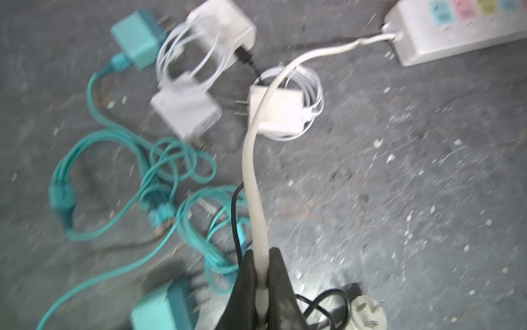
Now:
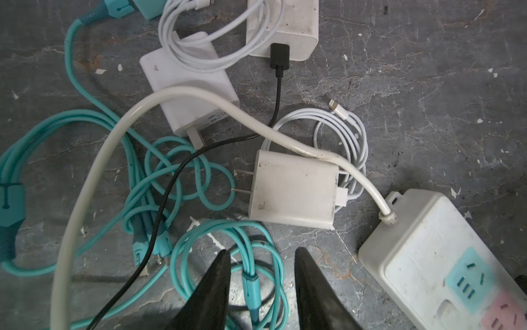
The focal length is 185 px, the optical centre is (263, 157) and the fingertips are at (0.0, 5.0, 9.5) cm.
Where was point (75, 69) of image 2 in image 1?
[93, 106]
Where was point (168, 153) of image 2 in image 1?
[166, 149]
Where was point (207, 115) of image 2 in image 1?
[201, 123]
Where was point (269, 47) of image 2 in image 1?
[233, 55]
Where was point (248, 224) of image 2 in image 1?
[228, 187]
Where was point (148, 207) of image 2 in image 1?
[156, 186]
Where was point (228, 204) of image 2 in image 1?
[213, 176]
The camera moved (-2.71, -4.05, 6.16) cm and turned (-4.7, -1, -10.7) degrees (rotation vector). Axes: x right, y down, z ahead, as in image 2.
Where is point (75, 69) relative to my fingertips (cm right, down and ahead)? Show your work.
Same point in image 1: (93, 106)
Lens distortion: small
Without the rotation = (93, 106) rotated by (4.7, 1, 10.7) degrees = (107, 59)
Disparity in x = 107 − 75 = 32 px
Pixels from centre = 107 − 263 = -156 px
Depth = (focal length × move right − pixels from centre × move ahead) / disparity = (185 × (-2.71) − (-156) × 6.16) / 32 = (-501.35 − (-960.96)) / 32 = 459.61 / 32 = 14.4 cm
Right of the camera ≈ -14.8 cm
Down from the camera ≈ -6.4 cm
Offset = (right, down, depth) − fingertips = (-14.8, -6.4, 14.4) − (0.0, 5.0, 9.5) = (-14.8, -11.4, 4.9) cm
Between the fingers? no
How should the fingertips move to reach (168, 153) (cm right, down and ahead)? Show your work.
Same point in image 1: (166, 149)
Lens distortion: small
Without the rotation = (166, 149) rotated by (4.7, 1, 10.7) degrees = (174, 116)
Disparity in y = 116 − 153 = -37 px
Pixels from centre = 116 − 157 = -41 px
Depth = (focal length × move down − pixels from centre × move ahead) / disparity = (185 × (-4.05) − (-41) × 6.16) / (-37) = (-749.25 − (-252.56)) / (-37) = -496.69 / (-37) = 13.4 cm
Right of the camera = (x − centre x) × depth / focal length = (168 − 263) × 13.4 / 185 = -6.9 cm
Down from the camera = (y − centre y) × depth / focal length = (153 − 157) × 13.4 / 185 = -0.3 cm
Offset = (right, down, depth) − fingertips = (-6.9, -0.3, 13.4) − (0.0, 5.0, 9.5) = (-6.9, -5.3, 3.9) cm
Between the fingers? no
